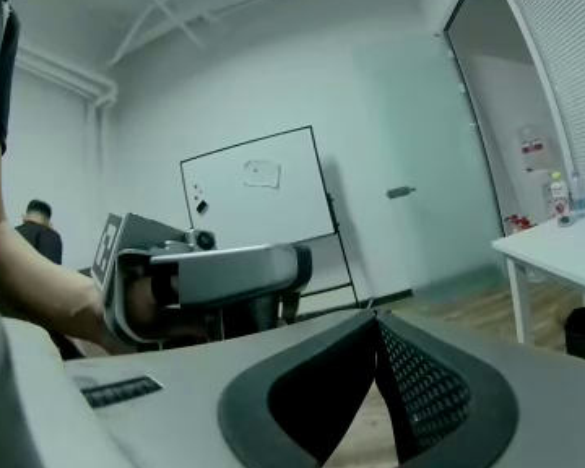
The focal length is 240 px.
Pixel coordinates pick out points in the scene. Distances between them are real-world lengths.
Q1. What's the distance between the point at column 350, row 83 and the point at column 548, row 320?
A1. 2.44m

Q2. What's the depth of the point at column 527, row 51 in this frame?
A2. 1.32m

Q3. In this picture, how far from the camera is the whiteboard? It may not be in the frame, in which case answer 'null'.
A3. 2.01m

